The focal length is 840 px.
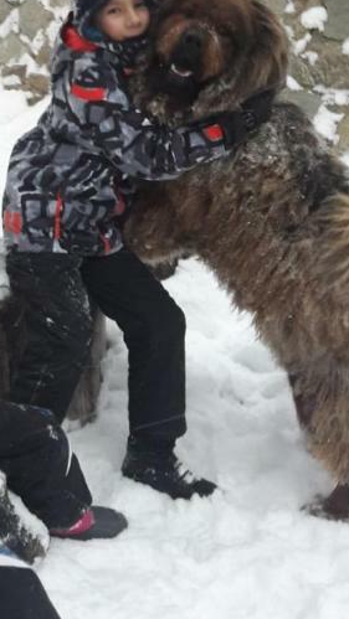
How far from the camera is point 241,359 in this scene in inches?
136

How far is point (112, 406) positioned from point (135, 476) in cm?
46

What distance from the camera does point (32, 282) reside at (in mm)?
2533

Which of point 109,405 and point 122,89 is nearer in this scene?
point 122,89

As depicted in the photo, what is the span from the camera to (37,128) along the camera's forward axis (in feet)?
8.55

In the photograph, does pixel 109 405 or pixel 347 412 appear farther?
pixel 109 405

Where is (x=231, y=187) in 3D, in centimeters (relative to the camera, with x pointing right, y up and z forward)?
(17, 35, 244)

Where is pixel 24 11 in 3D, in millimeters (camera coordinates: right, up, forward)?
(-1102, 2182, 5941)

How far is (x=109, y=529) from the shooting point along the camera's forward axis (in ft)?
8.07

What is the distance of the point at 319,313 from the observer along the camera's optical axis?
241 cm

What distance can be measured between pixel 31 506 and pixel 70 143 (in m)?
1.04

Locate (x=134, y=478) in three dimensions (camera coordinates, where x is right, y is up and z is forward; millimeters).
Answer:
(-127, -530, 2735)

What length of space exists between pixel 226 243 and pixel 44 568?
1.02m

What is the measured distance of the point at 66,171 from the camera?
8.11 ft

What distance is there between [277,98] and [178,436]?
1110 mm

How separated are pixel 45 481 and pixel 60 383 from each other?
1.23 ft

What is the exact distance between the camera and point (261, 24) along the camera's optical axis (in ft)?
7.72

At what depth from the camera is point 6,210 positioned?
8.41 feet

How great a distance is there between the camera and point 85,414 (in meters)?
3.06

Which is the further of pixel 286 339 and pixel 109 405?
pixel 109 405

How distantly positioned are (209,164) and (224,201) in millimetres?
118
